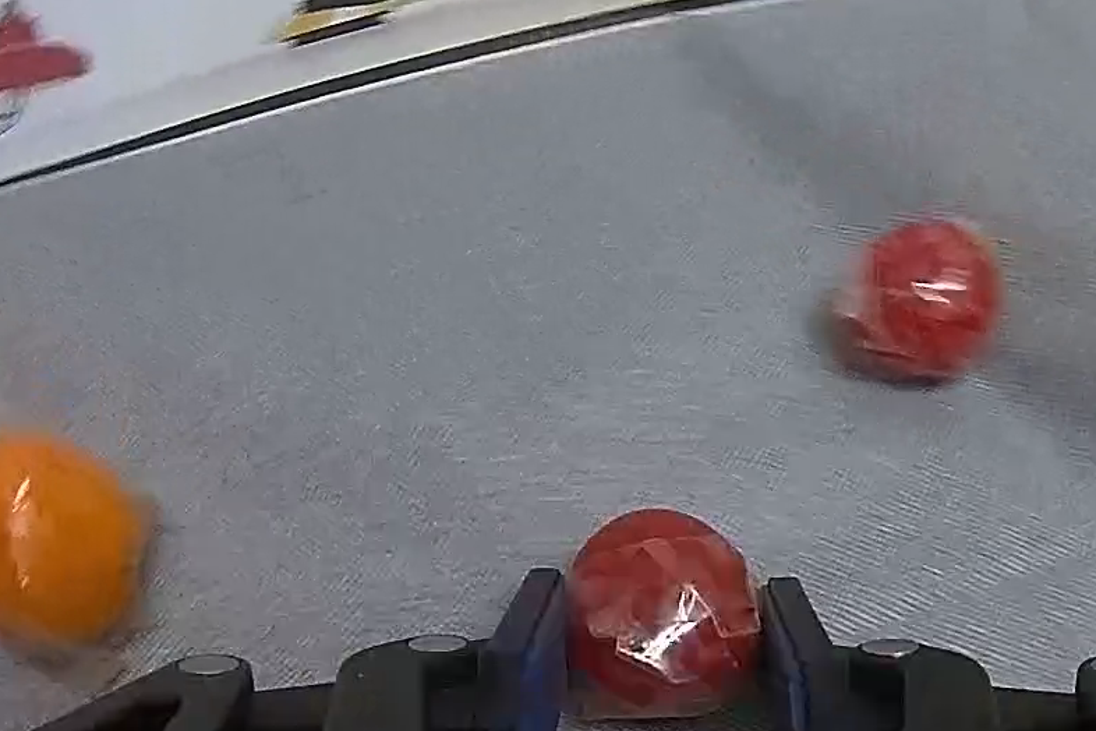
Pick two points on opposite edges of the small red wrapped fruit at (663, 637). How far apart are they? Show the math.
Actual size ≈ 2.8 cm
Edges: (659, 508), (667, 718)
Size in pixels = sqrt((667 - 659)^2 + (718 - 508)^2) = 210 px
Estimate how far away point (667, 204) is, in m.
0.245
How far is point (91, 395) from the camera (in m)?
0.202
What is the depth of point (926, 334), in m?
0.195
